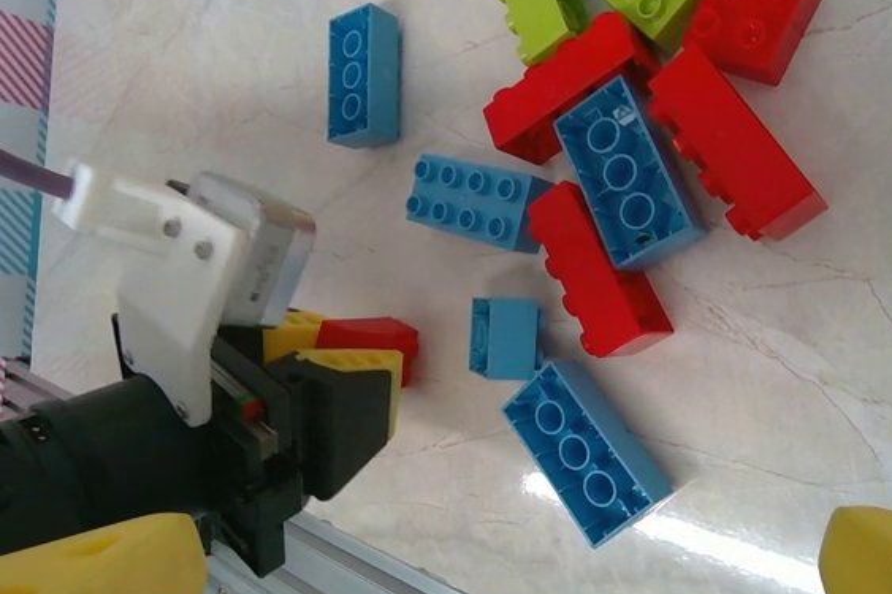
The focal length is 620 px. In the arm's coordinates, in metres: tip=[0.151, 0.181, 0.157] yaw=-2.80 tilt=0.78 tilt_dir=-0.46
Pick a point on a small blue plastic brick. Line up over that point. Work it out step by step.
Small blue plastic brick: pixel (607, 480)
Spot straight below the gripper: (753, 431)
Gap right in the picture ≈ -0.051 m
Gap up in the picture ≈ -0.020 m
Picture right, in the arm's axes = (cos(yaw), sin(yaw)) = (cos(-2.80), sin(-2.80)) = (-0.942, -0.335)
Picture up, in the arm's axes = (-sin(yaw), cos(yaw)) = (0.335, -0.942)
Move = gap right × picture right + gap up × picture up = -0.051 × (-0.942, -0.335) + (-0.020) × (0.335, -0.942) = (0.041, 0.036) m
Target = tip + move = (0.151, 0.181) + (0.041, 0.036) = (0.192, 0.217) m
Distance to move = √(0.041² + 0.036²) = 0.055 m
Lined up before the move (within 0.02 m)? 0.055 ≥ 0.02, so no
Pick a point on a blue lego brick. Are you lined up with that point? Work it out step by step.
Blue lego brick: pixel (645, 214)
Spot straight below the gripper: (753, 431)
Gap right in the picture ≈ -0.031 m
Gap up in the picture ≈ 0.078 m
Picture right, in the arm's axes = (cos(yaw), sin(yaw)) = (cos(-2.80), sin(-2.80)) = (-0.942, -0.335)
Picture up, in the arm's axes = (-sin(yaw), cos(yaw)) = (0.335, -0.942)
Move = gap right × picture right + gap up × picture up = -0.031 × (-0.942, -0.335) + 0.078 × (0.335, -0.942) = (0.055, -0.063) m
Target = tip + move = (0.151, 0.181) + (0.055, -0.063) = (0.206, 0.118) m
Distance to move = √(0.055² + (-0.063)²) = 0.084 m
Lined up (within 0.02 m)? 0.084 ≥ 0.02, so no
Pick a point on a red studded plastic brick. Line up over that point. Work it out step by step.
Red studded plastic brick: pixel (758, 3)
Spot straight below the gripper: (753, 431)
Gap right in the picture ≈ 0.012 m
Gap up in the picture ≈ 0.139 m
Picture right, in the arm's axes = (cos(yaw), sin(yaw)) = (cos(-2.80), sin(-2.80)) = (-0.942, -0.335)
Picture up, in the arm's axes = (-sin(yaw), cos(yaw)) = (0.335, -0.942)
Move = gap right × picture right + gap up × picture up = 0.012 × (-0.942, -0.335) + 0.139 × (0.335, -0.942) = (0.035, -0.135) m
Target = tip + move = (0.151, 0.181) + (0.035, -0.135) = (0.186, 0.046) m
Distance to move = √(0.035² + (-0.135)²) = 0.139 m
Lined up before the move (within 0.02 m)? 0.139 ≥ 0.02, so no
